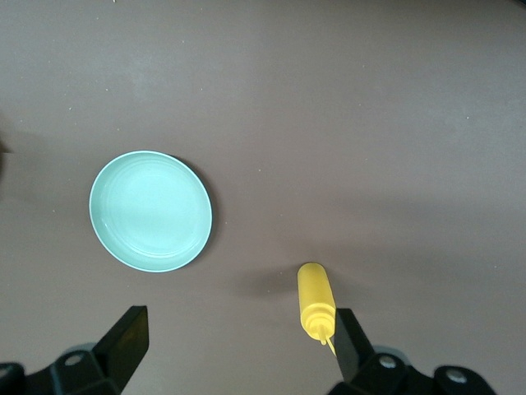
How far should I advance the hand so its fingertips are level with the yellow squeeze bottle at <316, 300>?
Roughly 199 mm.
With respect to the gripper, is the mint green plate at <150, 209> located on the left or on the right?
Left.
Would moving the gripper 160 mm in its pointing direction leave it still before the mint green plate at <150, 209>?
Yes.
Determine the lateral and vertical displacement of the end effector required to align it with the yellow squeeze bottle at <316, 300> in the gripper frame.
Right: 74 mm / down: 83 mm.
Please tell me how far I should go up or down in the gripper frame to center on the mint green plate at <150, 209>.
Up: 1 mm.
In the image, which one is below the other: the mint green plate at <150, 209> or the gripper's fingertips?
The gripper's fingertips.
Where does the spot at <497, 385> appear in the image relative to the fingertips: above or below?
Below.
